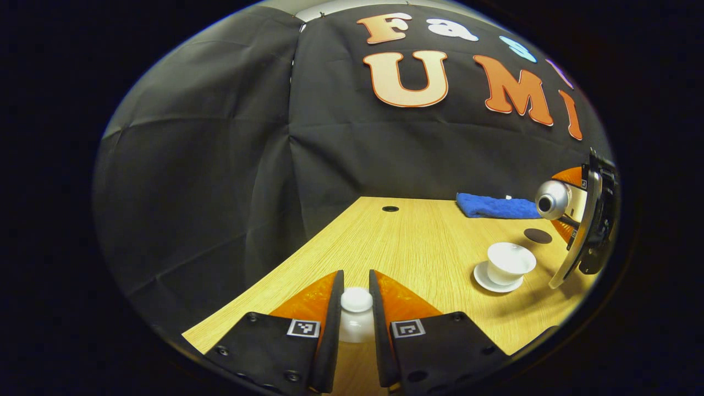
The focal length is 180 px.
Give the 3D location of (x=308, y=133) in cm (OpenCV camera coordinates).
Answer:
(-17.8, -31.3, 65.5)

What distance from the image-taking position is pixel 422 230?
390 mm

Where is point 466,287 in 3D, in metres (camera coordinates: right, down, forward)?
(0.159, 0.136, 0.180)

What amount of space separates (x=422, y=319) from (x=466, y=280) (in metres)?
0.202

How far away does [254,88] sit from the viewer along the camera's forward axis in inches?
16.28

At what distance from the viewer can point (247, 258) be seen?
1.555 ft

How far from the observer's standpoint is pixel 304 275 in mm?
235

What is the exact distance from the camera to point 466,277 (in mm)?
202

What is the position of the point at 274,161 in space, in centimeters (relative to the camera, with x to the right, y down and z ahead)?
(-28.4, -16.4, 58.5)

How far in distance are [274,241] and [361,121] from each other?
604mm

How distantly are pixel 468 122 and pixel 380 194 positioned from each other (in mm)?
468

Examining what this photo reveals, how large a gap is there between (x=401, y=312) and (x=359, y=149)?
635 millimetres

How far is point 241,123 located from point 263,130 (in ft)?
0.325

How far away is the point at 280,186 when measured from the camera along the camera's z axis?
62.8cm

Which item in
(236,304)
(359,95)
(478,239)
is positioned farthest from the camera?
(359,95)

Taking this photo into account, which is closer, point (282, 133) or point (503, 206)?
point (503, 206)

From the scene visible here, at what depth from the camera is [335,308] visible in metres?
0.084

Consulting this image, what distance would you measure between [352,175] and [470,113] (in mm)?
541

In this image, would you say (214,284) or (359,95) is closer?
(214,284)

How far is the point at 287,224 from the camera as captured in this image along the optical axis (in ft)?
2.221

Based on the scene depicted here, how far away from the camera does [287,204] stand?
67.5 cm

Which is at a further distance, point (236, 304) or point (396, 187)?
point (396, 187)

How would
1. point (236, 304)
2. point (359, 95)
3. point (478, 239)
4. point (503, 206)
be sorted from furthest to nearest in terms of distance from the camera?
point (359, 95)
point (503, 206)
point (478, 239)
point (236, 304)
